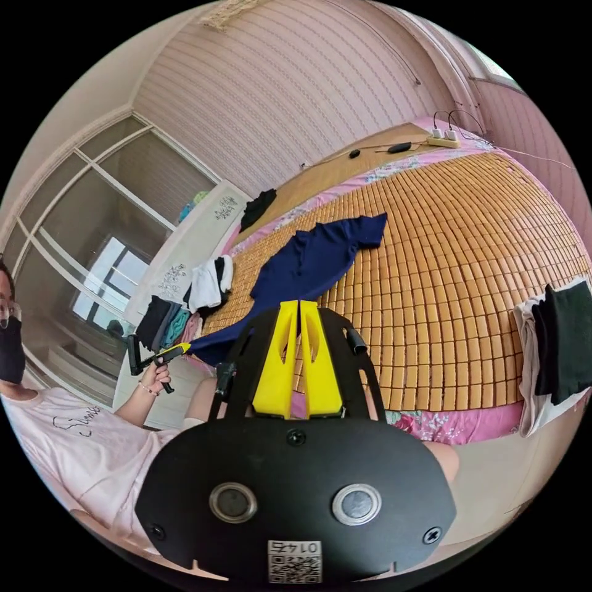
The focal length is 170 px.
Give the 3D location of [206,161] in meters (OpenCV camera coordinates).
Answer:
(-0.980, -1.530, 1.359)

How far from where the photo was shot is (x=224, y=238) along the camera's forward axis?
1.473m

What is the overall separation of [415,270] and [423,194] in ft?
0.963

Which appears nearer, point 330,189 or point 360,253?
point 360,253

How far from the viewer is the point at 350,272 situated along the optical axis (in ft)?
1.391

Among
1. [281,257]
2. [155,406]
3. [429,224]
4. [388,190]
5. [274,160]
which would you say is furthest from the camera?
[274,160]

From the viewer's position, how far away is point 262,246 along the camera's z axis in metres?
0.914

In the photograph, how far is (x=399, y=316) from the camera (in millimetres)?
294

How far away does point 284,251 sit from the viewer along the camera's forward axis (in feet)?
2.244

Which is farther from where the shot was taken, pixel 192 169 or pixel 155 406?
pixel 192 169

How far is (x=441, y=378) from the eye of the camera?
198mm

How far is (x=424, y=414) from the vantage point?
189 millimetres

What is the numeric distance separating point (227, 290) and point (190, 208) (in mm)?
1316

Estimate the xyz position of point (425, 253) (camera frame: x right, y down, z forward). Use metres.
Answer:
(0.282, -0.107, 0.308)

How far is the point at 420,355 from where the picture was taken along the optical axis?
9.36 inches

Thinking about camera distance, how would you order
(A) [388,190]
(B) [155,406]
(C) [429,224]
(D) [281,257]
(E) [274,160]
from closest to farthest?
(C) [429,224]
(A) [388,190]
(D) [281,257]
(B) [155,406]
(E) [274,160]

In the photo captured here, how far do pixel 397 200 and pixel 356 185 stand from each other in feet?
0.906

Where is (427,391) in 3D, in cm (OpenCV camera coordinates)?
(20.4, 13.9, 20.3)

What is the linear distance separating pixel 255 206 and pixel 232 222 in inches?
11.80

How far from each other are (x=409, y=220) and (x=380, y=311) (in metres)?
0.275

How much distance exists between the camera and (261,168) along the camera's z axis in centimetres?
140.8

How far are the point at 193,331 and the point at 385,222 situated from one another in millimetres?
1018
